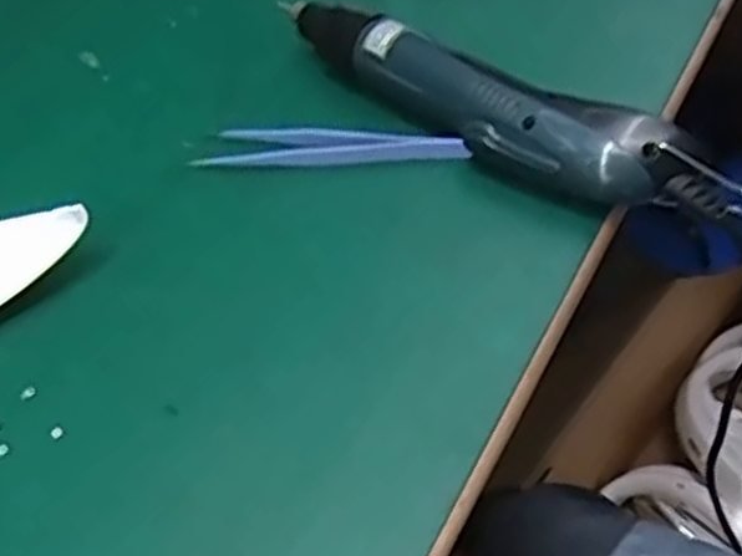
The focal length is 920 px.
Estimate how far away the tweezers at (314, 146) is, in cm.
42.6
